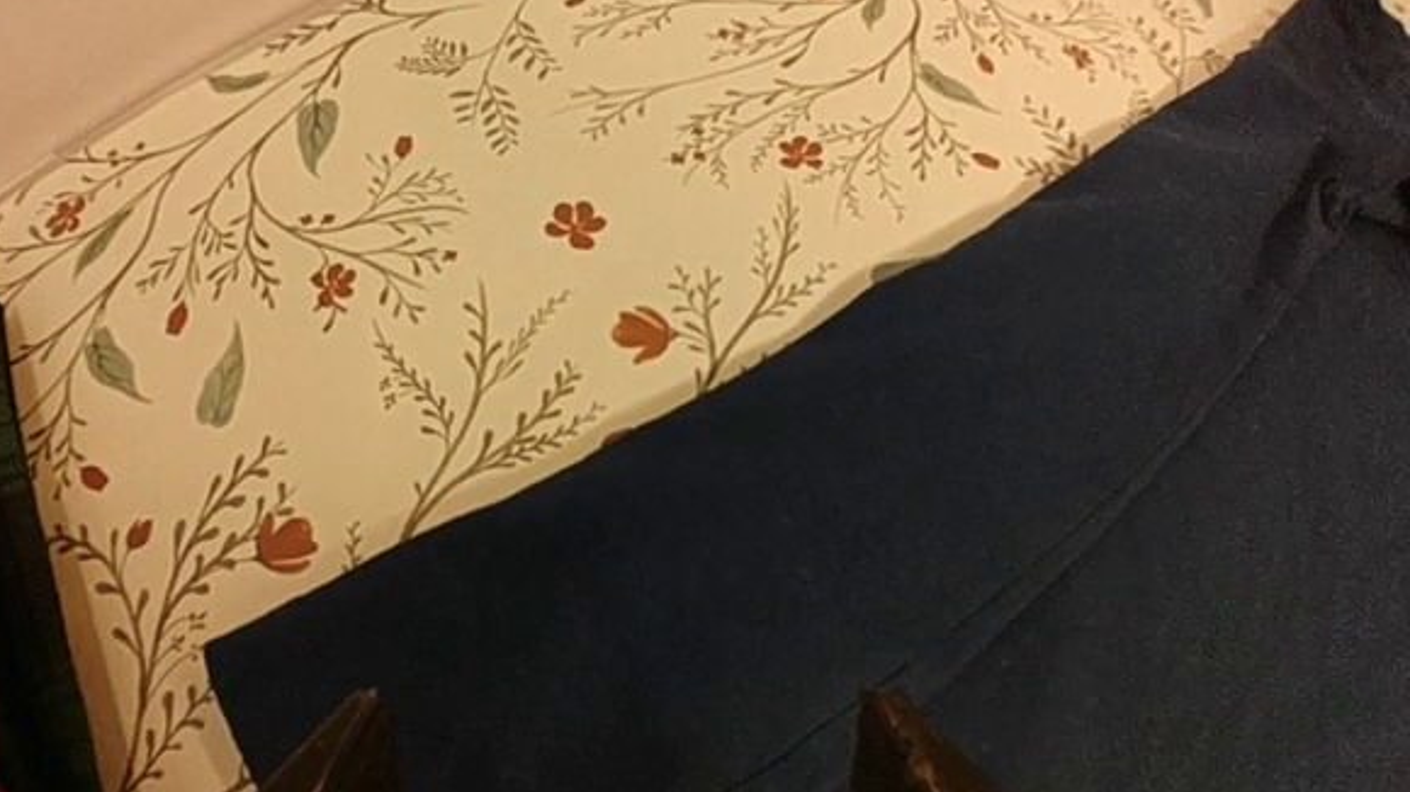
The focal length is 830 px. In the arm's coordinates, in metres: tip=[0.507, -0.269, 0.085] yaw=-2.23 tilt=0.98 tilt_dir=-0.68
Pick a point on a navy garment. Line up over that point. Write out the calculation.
Navy garment: at (1073, 491)
Going straight down, the gripper lands at: (617, 745)
Offset right in the picture ≈ 0.118 m
Offset up in the picture ≈ 0.055 m
Picture right, in the arm's axes = (cos(yaw), sin(yaw)) = (cos(-2.23), sin(-2.23)) = (-0.612, -0.790)
Picture up, in the arm's axes = (-sin(yaw), cos(yaw)) = (0.790, -0.612)
Move = offset right · picture right + offset up · picture up = 0.118 · (-0.612, -0.790) + 0.055 · (0.790, -0.612) = (-0.029, -0.127) m
New position = tip + move = (0.507, -0.269) + (-0.029, -0.127) = (0.478, -0.396) m
Distance to move = √((-0.029)² + (-0.127)²) = 0.130 m
Lined up before the move (within 0.02 m)? 0.130 ≥ 0.02, so no
